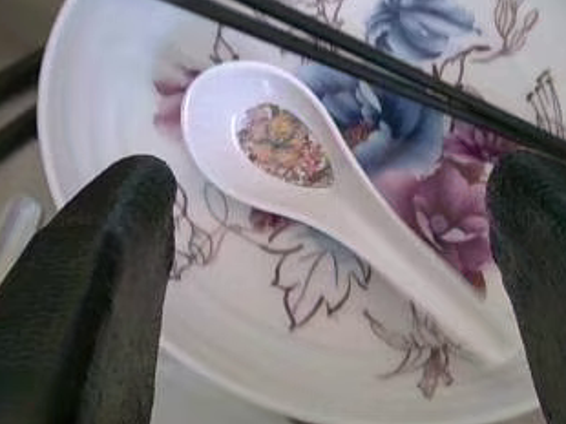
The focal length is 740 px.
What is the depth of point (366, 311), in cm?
20.0
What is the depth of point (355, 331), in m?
0.20
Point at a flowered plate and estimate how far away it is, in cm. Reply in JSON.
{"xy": [506, 66], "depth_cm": 23.6}
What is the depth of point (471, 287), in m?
0.20
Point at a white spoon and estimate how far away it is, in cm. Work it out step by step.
Pixel: (287, 148)
Opposite edges: (201, 77), (485, 361)
Size in the image = sqrt((485 - 201)**2 + (361 - 77)**2) = 402 px
True size ~ 11.2 cm
Depth = focal length * true size / size in the image = 740 * 11.2 / 402 = 20.6 cm
